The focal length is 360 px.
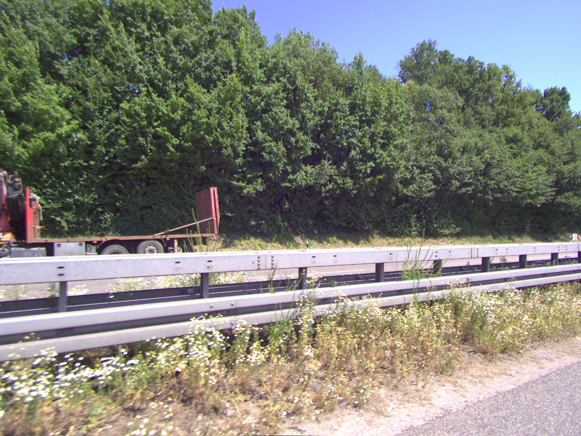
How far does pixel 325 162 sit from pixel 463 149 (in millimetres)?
20276

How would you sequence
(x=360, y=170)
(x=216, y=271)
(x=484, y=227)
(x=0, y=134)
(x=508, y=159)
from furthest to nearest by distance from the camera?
(x=484, y=227), (x=508, y=159), (x=360, y=170), (x=0, y=134), (x=216, y=271)

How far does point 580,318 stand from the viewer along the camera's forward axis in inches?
229

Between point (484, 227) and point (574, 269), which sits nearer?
point (574, 269)

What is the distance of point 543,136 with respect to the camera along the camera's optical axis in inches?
1927

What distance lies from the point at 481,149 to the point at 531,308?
4208 cm

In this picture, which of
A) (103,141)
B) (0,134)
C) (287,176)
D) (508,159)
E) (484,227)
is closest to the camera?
(0,134)

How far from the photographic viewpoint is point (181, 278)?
4.38 metres

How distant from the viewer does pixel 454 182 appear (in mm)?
37229

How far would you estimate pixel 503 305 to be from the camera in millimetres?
5305

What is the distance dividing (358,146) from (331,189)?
14.5 ft

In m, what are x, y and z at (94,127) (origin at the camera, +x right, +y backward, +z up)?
(-11.78, -21.20, 5.20)

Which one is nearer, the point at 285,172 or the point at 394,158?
the point at 285,172

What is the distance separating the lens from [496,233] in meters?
45.9

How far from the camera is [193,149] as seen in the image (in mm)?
24068

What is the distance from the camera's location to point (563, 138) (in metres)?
51.6

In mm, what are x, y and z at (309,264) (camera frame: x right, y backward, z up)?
(238, -4381, -544)

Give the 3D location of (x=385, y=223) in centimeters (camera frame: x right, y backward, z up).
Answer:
(963, -3641, -56)

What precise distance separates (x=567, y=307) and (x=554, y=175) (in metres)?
53.0

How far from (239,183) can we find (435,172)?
21.9 metres

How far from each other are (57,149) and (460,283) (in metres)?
22.9

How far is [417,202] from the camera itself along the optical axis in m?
38.4

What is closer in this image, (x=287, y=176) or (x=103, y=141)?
(x=103, y=141)
